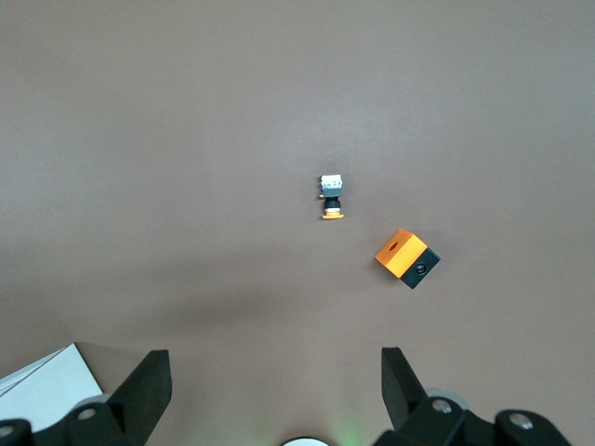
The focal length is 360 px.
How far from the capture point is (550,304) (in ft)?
2.265

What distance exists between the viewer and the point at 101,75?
61.5cm

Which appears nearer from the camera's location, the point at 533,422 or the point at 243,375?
the point at 533,422

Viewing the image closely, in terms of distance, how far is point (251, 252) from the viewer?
2.165ft

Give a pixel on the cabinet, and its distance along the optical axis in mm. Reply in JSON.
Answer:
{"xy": [46, 385], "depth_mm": 566}

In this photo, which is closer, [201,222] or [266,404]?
[201,222]

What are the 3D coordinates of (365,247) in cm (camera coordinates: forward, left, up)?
(66.6, -12.2, -4.3)

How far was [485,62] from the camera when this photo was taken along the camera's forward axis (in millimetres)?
631

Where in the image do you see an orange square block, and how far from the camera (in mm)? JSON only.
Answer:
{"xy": [406, 257], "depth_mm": 595}

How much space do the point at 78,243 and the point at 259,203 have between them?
0.337m

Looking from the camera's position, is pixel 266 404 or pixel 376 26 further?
pixel 266 404

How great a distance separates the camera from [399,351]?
0.465 ft

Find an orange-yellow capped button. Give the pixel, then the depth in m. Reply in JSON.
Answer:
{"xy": [330, 197], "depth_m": 0.634}

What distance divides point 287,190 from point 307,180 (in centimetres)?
3.9

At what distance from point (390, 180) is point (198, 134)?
0.353 metres

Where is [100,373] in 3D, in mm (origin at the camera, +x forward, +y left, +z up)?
(678, 379, -283)

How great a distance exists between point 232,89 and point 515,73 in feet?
1.647

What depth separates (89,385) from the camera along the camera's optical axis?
2.143 ft

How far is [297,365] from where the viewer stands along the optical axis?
69.0 centimetres

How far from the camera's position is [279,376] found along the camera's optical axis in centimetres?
69.1
